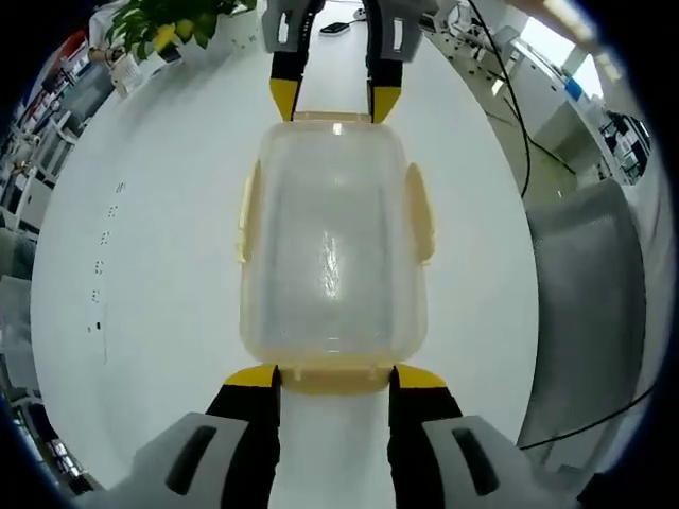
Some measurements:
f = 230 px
[INFO] camera-to-white worktop at pixel (149, 265) distance: 19.1 cm
[INFO] lens-to-point (417, 370) distance: 9.4 cm
[INFO] point (330, 85) distance from lens: 26.3 cm
[INFO] farther item, point (387, 427) vs point (212, 182): point (212, 182)
[INFO] point (403, 302) range from camera: 17.3 cm
[INFO] point (228, 108) ↔ the white worktop at pixel (149, 265) distance: 24.6 cm
